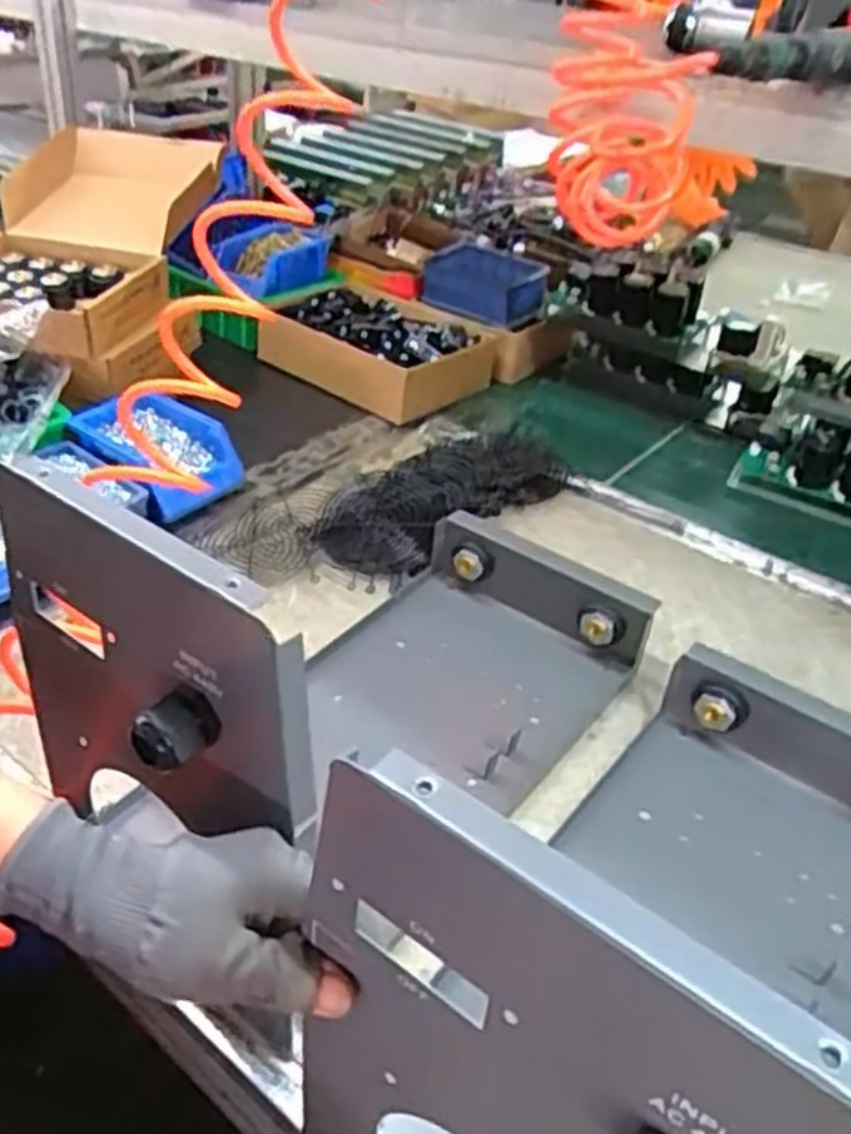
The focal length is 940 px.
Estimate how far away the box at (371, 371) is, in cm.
117.2
